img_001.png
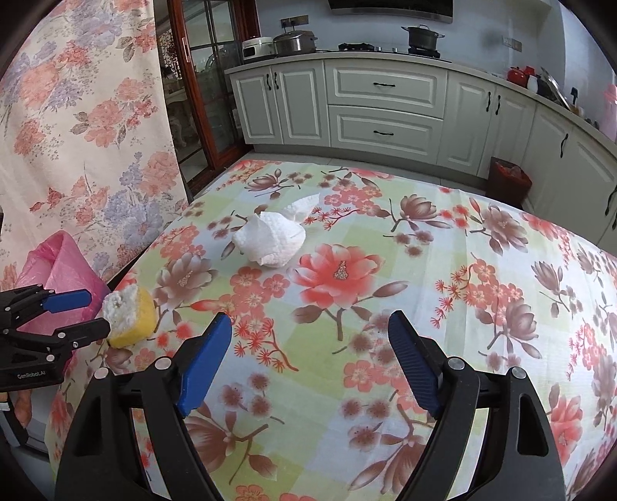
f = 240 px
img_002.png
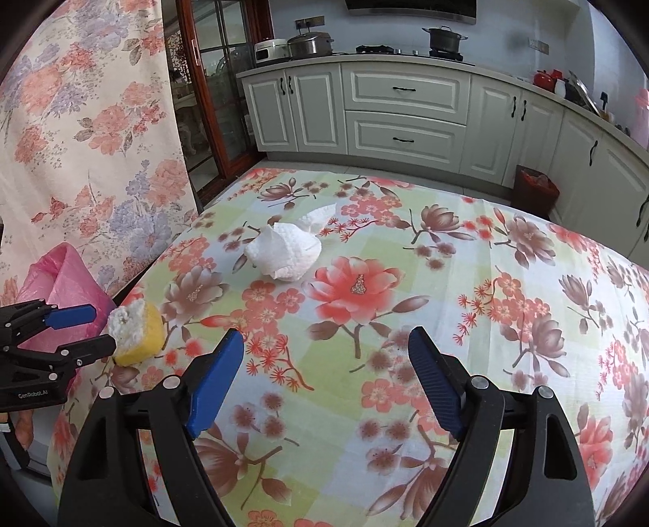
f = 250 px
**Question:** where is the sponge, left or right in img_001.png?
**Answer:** left

